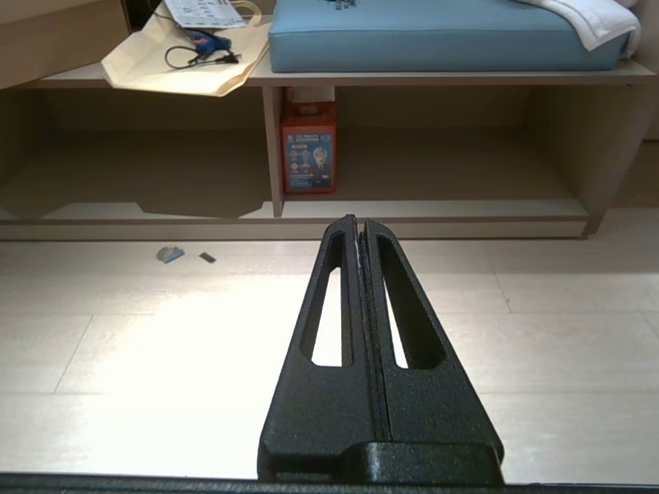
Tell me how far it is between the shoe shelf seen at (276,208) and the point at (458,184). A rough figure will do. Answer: ~509 millimetres
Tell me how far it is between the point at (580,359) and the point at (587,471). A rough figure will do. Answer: ~232 millimetres
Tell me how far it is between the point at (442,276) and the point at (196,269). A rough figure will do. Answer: ~594 millimetres
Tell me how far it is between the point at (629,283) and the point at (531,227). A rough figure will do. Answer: ~253 millimetres
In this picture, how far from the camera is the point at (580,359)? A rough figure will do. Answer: ~893 millimetres
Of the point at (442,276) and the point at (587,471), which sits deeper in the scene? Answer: the point at (442,276)
